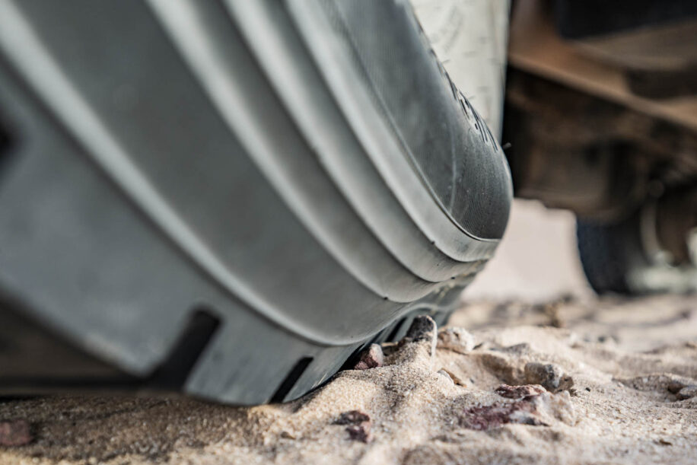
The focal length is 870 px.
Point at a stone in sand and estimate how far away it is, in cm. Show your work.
Position in the image: (519, 391)
Edges: (494, 391), (545, 390)
Size in the image = √((545 - 494)² + (391 - 390)²) = 51 px
True size ≈ 2.2 cm
Depth = focal length · true size / size in the image = 870 · 2.2 / 51 = 37.5 cm
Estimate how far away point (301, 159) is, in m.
0.263
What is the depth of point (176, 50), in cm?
23.7
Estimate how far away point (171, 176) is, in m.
0.245
